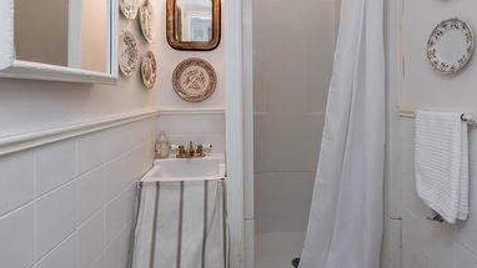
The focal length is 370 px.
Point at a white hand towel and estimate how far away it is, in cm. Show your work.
Location: (442, 163)
Opposite edges: (436, 112), (450, 222)
Apparent span = sqrt((450 - 436)^2 + (222 - 112)^2) = 111 px
True span: about 44.4 cm
Depth = focal length * true span / apparent span = 370 * 44.4 / 111 = 148.0 cm
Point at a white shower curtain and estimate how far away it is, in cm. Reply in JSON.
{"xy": [352, 141], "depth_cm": 204.6}
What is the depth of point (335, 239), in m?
2.086
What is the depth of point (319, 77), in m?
2.881
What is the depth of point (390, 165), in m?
1.966
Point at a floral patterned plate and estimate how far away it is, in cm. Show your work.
Location: (450, 46)
Opposite edges: (442, 71), (458, 19)
Apparent span = sqrt((458 - 442)^2 + (71 - 19)^2) = 54 px
True span: about 22.6 cm
Depth = focal length * true span / apparent span = 370 * 22.6 / 54 = 154.9 cm
